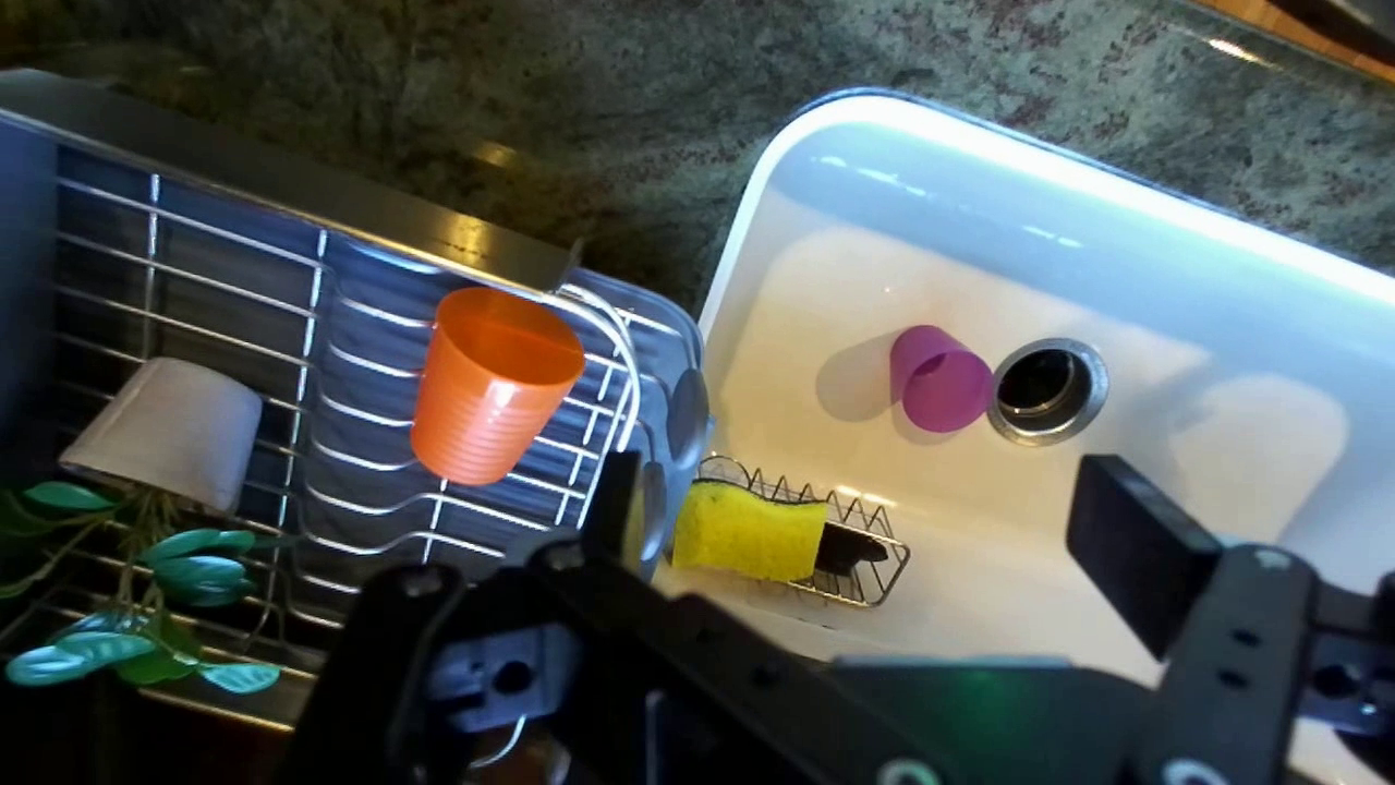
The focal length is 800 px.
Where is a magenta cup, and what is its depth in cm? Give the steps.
Pixel: (947, 383)
Opposite edges: (890, 348), (980, 417)
Apparent span = √((980 - 890)² + (417 - 348)²) = 113 px
True span ≈ 10.0 cm
Distance = focal length · true span / apparent span = 800 · 10.0 / 113 = 70.8 cm
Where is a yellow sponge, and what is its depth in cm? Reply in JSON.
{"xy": [747, 534], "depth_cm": 63.3}
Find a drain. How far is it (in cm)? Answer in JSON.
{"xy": [1048, 390], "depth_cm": 78.1}
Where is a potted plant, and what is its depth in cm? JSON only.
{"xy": [186, 425], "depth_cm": 40.8}
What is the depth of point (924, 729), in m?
0.085
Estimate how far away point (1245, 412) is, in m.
0.771
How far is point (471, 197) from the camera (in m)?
0.463
